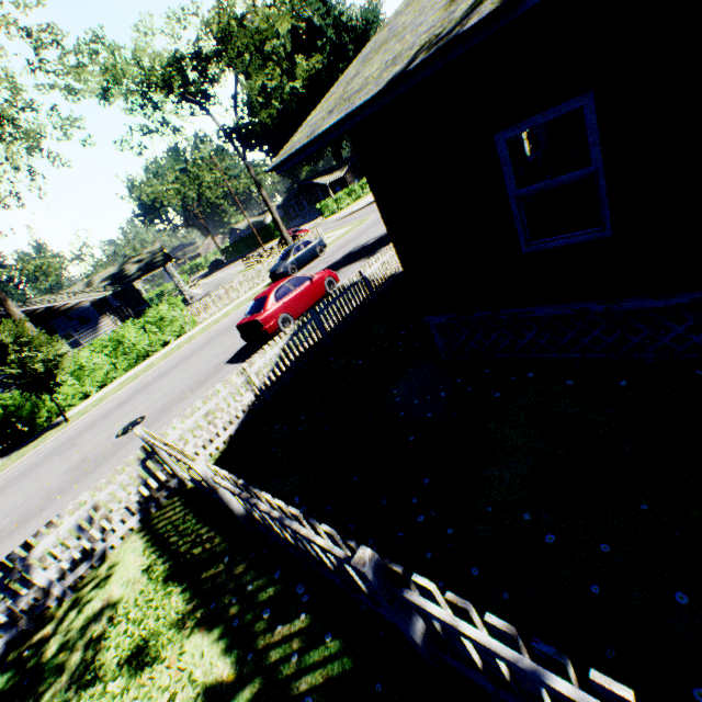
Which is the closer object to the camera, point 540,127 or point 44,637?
point 44,637

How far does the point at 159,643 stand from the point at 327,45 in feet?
236

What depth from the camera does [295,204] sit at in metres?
74.4

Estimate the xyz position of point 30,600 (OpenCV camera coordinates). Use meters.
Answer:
(-5.33, 4.14, 5.83)

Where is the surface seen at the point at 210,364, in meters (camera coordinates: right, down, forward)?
(-5.85, 0.57, 14.58)

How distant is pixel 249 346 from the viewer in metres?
14.4

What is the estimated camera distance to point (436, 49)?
10.2 feet

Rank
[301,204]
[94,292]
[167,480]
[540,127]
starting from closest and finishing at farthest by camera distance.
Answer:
[167,480] → [540,127] → [94,292] → [301,204]

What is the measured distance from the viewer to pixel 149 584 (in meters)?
5.55

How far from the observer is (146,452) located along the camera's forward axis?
277 inches

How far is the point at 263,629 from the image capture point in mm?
4145

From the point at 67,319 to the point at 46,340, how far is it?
37.5 ft

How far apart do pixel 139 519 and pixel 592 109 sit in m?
9.63

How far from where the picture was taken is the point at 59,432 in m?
15.7

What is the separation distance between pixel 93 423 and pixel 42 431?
523 centimetres

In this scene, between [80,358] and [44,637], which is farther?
[80,358]

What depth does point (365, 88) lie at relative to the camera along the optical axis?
4105 mm

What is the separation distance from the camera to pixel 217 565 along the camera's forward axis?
523 cm

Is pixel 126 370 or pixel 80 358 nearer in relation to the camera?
pixel 80 358

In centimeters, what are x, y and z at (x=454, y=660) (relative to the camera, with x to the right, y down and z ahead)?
(84, 251, 284)

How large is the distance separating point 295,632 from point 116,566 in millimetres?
4344

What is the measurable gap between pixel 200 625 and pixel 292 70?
69330 millimetres

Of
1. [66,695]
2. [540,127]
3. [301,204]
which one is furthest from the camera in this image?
[301,204]
